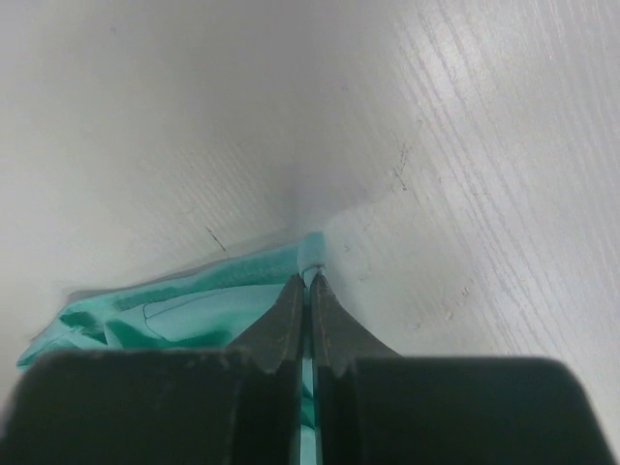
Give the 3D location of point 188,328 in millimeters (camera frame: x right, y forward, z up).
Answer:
(-65, 200, -48)

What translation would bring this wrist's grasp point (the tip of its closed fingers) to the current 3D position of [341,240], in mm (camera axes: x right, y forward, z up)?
(15, 18, 16)

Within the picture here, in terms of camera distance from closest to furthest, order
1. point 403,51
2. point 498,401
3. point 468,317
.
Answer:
point 498,401 → point 403,51 → point 468,317

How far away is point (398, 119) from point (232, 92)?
0.201 feet

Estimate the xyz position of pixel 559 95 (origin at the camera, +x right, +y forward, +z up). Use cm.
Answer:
(8.4, 12.6, 4.8)

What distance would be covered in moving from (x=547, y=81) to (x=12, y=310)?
28.7 centimetres

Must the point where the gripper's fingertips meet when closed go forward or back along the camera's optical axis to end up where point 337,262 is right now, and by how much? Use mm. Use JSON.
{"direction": "forward", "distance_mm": 24}

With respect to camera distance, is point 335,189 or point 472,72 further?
point 335,189

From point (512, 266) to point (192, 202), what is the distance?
0.14m

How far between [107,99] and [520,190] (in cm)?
16.4

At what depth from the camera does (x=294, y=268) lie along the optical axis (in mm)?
176

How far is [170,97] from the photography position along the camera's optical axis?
0.14 metres

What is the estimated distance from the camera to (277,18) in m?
0.12

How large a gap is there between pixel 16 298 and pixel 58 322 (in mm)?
26

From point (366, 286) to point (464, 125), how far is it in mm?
82

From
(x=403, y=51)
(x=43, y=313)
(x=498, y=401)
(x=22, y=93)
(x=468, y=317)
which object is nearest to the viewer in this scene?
(x=498, y=401)

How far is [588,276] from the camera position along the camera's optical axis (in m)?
0.16

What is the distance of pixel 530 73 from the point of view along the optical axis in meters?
0.12

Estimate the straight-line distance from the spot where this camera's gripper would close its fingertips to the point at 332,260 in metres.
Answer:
0.03

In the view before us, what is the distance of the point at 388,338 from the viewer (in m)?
0.20

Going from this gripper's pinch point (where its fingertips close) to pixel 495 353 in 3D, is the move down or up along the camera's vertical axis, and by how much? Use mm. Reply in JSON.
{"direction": "down", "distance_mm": 42}

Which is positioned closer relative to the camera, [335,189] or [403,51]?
[403,51]

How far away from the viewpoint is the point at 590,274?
0.529ft

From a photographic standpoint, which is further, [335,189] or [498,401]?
[335,189]

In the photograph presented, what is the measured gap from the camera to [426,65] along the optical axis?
0.13 metres

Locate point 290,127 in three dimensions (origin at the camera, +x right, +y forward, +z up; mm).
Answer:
(-8, 143, 42)

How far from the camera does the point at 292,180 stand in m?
0.15
